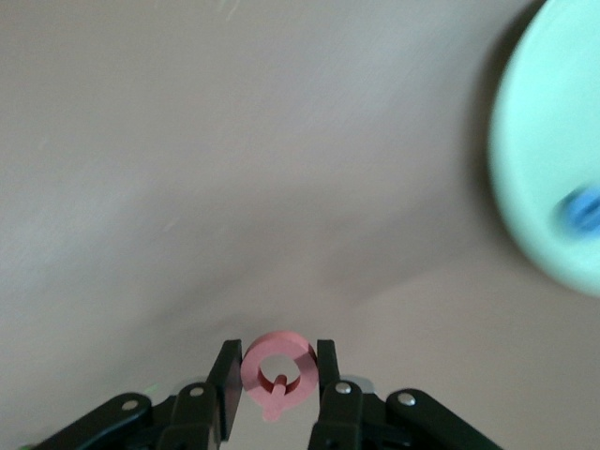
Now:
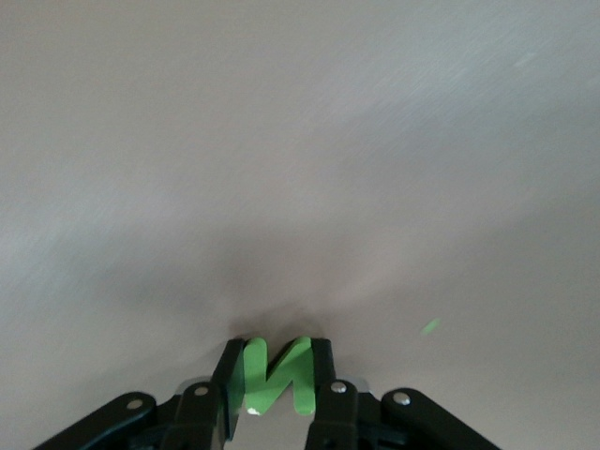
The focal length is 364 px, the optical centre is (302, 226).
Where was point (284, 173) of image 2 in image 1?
[31, 311]
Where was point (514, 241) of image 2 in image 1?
[187, 336]
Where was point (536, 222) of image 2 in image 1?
[199, 323]
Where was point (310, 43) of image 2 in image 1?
[26, 232]
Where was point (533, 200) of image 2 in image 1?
[194, 310]
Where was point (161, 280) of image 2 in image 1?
out of view
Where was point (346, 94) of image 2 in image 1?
[57, 260]
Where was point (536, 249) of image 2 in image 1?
[203, 340]
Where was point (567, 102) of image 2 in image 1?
[202, 249]
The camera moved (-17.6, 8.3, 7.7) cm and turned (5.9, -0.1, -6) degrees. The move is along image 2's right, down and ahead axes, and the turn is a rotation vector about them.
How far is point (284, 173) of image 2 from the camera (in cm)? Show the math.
Same point in image 1: (31, 311)
Lens distortion: small
With the camera's turn undone = (31, 311) rotated by (-5.9, 0.1, 6) degrees = (15, 321)
Shift in x = 15 - 284 = -269 px
Pixels from centre = 15 - 302 = -287 px
Depth = (focal length × move right - pixels from centre × move ahead) / shift = (364 × (-17.6) - (-287) × 7.7) / (-269) = (-6406.4 - (-2209.9)) / (-269) = -4196.5 / (-269) = 15.6 cm
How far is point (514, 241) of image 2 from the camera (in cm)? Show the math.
Same point in image 1: (187, 336)
Lens distortion: small
With the camera's turn undone = (187, 336) rotated by (-5.9, 0.1, 6) degrees = (170, 365)
Shift in x = 170 - 514 = -344 px
Pixels from centre = 170 - 302 = -132 px
Depth = (focal length × move right - pixels from centre × move ahead) / shift = (364 × (-17.6) - (-132) × 7.7) / (-344) = (-6406.4 - (-1016.4)) / (-344) = -5390 / (-344) = 15.7 cm
